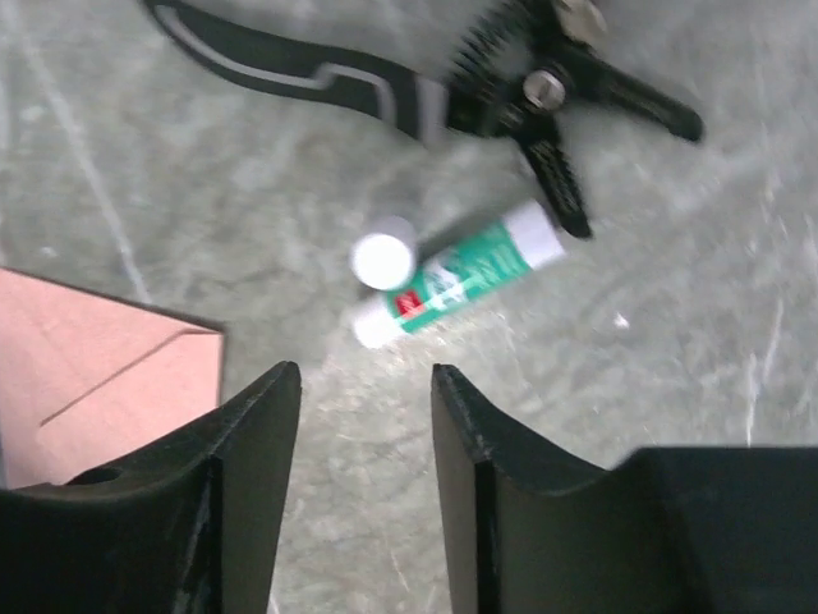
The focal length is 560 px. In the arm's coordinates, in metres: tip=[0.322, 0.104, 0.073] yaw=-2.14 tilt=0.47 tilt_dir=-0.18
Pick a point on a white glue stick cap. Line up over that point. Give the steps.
White glue stick cap: pixel (386, 250)
Where the gripper would land: (396, 304)
Error right in the picture ~ -0.002 m
Error up in the picture ~ 0.020 m
Picture right, in the arm's axes = (cos(yaw), sin(yaw)) = (cos(-2.14), sin(-2.14)) = (-0.539, -0.842)
Picture up, in the arm's axes = (-sin(yaw), cos(yaw)) = (0.842, -0.539)
Move = error right * picture right + error up * picture up = -0.002 * (-0.539, -0.842) + 0.020 * (0.842, -0.539) = (0.018, -0.009) m
Target = tip + move = (0.322, 0.104) + (0.018, -0.009) = (0.340, 0.095) m
Distance to move = sqrt(0.018**2 + (-0.009)**2) = 0.02012 m
Lined up before moving (within 0.02 m)? 0.02012 >= 0.02, so no
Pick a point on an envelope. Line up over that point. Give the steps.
Envelope: pixel (108, 367)
Where the gripper would land: (396, 304)
Error right in the picture ~ -0.130 m
Error up in the picture ~ -0.047 m
Picture right, in the arm's axes = (cos(yaw), sin(yaw)) = (cos(-2.14), sin(-2.14)) = (-0.539, -0.842)
Picture up, in the arm's axes = (-sin(yaw), cos(yaw)) = (0.842, -0.539)
Move = error right * picture right + error up * picture up = -0.130 * (-0.539, -0.842) + (-0.047) * (0.842, -0.539) = (0.030, 0.135) m
Target = tip + move = (0.322, 0.104) + (0.030, 0.135) = (0.352, 0.239) m
Distance to move = sqrt(0.030**2 + 0.135**2) = 0.138 m
Lined up before moving (within 0.02 m)? 0.138 >= 0.02, so no
